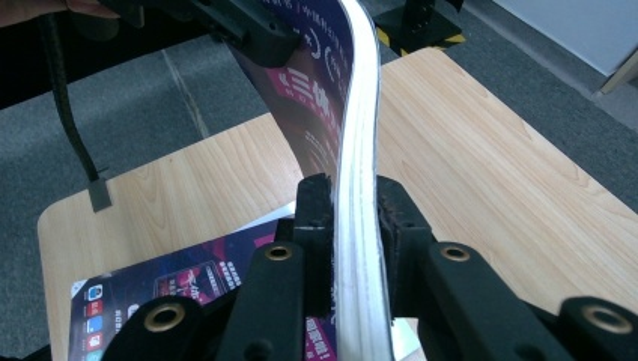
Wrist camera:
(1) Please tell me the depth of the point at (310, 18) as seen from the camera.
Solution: 0.12m
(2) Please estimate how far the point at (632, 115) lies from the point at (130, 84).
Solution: 1.97m
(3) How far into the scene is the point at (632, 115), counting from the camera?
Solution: 1.20m
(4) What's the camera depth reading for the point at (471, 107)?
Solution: 0.45m
